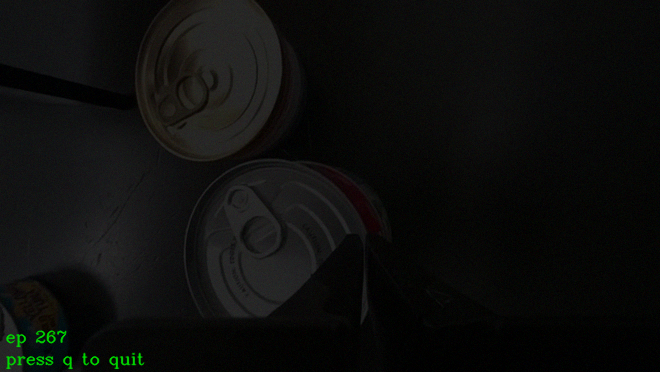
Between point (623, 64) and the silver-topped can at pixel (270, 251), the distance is 17.9 centimetres.
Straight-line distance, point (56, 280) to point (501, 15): 35.6 centimetres.
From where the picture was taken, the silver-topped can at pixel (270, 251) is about 12.7 centimetres away.
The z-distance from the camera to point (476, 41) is 17.0 centimetres.
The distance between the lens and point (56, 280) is 26.2 centimetres.
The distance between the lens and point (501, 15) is 16.6 centimetres.
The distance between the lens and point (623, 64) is 15.3 centimetres.
